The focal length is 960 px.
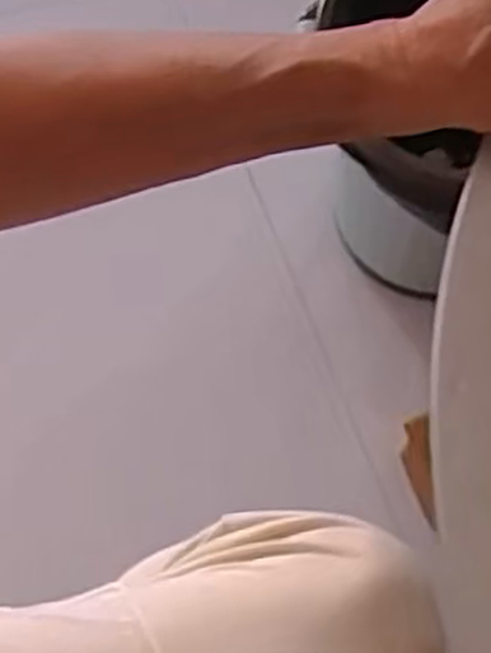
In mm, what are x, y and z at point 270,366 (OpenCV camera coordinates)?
(23, 33, 854)

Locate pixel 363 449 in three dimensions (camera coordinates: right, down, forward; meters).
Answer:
(0.104, 0.104, 0.855)

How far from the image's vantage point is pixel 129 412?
0.857 m

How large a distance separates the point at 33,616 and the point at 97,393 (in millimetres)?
426

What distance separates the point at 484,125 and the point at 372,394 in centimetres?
60.3

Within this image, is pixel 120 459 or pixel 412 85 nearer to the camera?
pixel 412 85

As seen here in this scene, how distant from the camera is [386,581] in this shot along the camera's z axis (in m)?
0.404

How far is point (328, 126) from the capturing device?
27.4 cm

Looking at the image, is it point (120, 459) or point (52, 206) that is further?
point (120, 459)

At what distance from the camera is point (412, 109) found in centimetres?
26.4

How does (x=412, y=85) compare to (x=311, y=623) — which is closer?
(x=412, y=85)

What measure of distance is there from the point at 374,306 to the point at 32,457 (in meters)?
0.314

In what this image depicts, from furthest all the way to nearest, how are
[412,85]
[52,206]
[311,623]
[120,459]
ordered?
[120,459] → [311,623] → [52,206] → [412,85]

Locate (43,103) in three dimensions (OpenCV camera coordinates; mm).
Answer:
(-59, -66, 282)

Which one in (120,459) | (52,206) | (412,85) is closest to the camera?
(412,85)

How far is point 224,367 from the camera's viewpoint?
854 mm

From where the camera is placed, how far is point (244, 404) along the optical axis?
0.859 m

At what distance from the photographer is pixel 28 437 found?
849mm

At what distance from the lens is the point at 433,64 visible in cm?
24.8

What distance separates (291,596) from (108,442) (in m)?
0.467

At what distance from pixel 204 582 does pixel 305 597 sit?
0.045 m

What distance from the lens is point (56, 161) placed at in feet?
0.965

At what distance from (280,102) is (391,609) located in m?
0.225
